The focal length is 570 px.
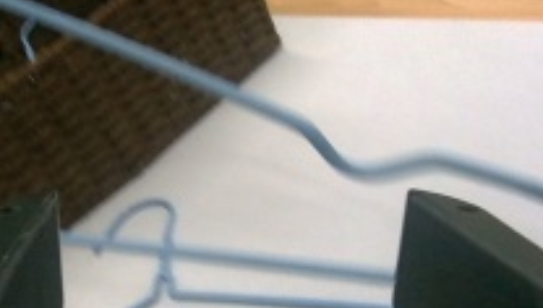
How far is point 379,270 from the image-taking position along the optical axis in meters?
0.301

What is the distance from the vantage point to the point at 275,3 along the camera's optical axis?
2.128ft

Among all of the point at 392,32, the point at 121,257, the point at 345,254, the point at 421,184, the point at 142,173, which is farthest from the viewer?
the point at 392,32

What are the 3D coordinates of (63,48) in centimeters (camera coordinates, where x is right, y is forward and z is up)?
(-14.2, 37.9, 7.3)

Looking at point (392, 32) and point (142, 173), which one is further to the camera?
point (392, 32)

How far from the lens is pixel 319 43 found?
0.511m

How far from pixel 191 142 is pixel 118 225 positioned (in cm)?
9.5

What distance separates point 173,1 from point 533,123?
0.838 feet

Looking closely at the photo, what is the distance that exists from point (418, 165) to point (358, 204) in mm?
40

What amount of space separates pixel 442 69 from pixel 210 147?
173mm

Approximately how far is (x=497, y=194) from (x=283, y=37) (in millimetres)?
279

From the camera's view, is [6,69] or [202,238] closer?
[202,238]

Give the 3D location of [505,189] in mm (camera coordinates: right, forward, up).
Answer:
(119, 317, -19)

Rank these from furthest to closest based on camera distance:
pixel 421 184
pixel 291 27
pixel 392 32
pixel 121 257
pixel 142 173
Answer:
pixel 291 27
pixel 392 32
pixel 142 173
pixel 121 257
pixel 421 184

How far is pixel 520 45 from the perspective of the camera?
41.9 centimetres

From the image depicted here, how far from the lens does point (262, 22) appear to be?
500 mm

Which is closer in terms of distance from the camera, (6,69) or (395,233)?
(395,233)

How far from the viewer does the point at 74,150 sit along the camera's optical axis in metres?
0.398

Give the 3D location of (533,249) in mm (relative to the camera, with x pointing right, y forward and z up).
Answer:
(35, 84, -13)

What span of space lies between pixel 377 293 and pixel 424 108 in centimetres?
15.3

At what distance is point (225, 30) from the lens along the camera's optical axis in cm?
47.2

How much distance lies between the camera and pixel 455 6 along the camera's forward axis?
1.718 feet

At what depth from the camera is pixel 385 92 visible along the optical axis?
1.389ft
